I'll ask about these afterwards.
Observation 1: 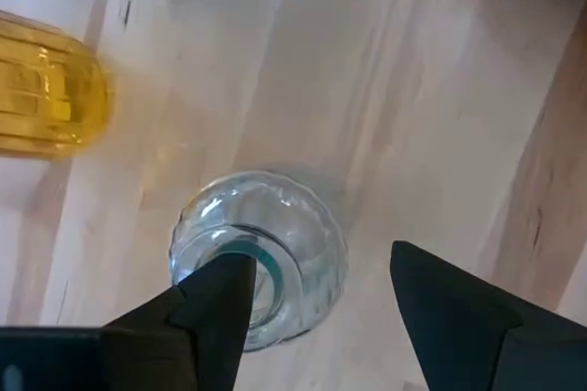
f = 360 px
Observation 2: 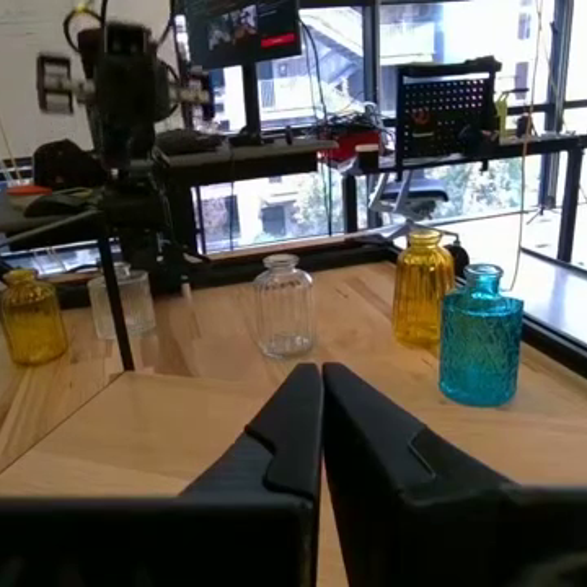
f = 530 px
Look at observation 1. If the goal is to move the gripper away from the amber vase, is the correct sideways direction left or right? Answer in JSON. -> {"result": "right"}
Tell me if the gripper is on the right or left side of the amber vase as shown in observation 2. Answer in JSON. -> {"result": "left"}
